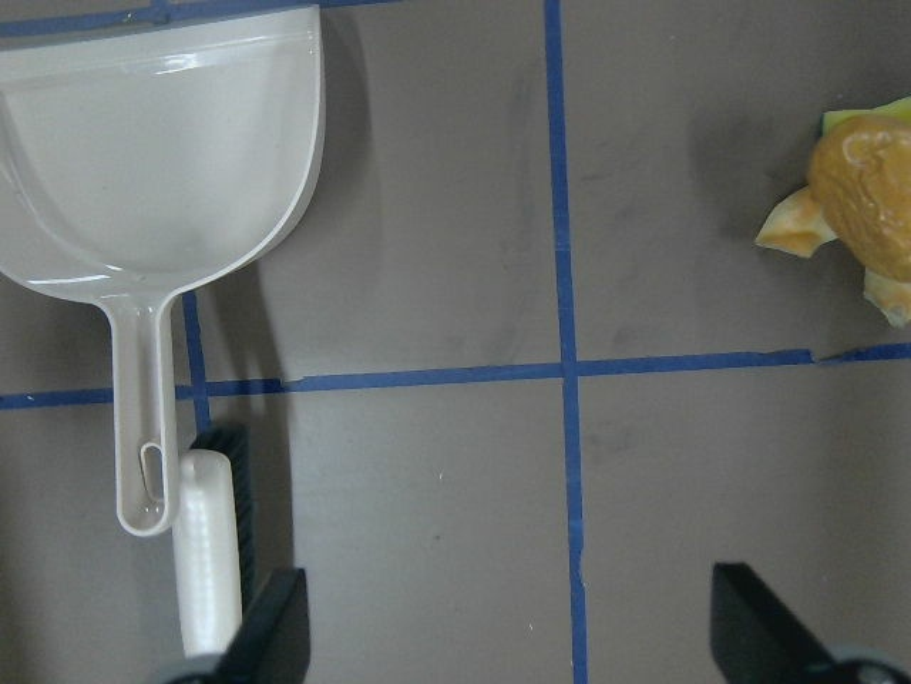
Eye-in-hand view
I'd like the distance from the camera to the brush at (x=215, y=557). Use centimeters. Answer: 38.5
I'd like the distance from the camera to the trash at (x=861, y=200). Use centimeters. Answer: 33.7
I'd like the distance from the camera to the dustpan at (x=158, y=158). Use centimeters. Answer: 41.7
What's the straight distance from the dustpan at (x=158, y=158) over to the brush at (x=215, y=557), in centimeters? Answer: 24.8
